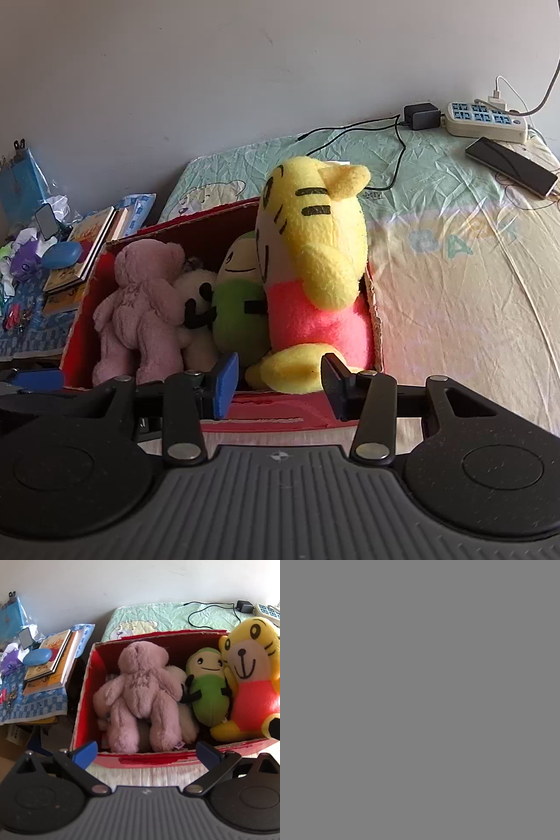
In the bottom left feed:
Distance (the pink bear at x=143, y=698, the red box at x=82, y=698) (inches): 3.3
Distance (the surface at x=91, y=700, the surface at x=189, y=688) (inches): 5.7
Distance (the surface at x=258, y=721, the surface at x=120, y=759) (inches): 6.6
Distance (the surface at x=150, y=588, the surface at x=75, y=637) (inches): 12.9
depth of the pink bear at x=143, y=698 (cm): 18.4
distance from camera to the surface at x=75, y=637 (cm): 51.3
